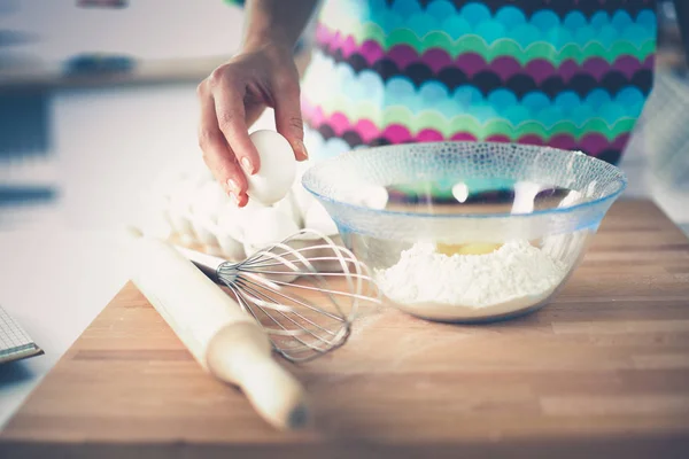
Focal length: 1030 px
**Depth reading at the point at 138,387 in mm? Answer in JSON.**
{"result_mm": 673}

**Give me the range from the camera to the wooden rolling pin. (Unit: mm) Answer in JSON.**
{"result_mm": 651}

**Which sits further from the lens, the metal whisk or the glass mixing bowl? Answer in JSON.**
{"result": "metal whisk"}

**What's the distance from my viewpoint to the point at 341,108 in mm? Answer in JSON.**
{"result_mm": 1018}

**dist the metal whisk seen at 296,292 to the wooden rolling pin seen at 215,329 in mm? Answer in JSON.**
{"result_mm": 161}

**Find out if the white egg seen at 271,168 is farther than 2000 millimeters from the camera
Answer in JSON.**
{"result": false}

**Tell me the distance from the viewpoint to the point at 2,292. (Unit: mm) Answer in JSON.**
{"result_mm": 858}

